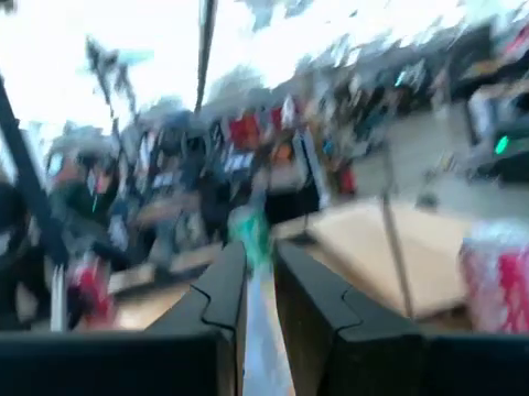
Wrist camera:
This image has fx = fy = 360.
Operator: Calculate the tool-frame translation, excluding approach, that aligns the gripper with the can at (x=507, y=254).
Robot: 213 mm to the right / 85 mm down
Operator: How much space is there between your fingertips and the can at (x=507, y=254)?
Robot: 275 mm
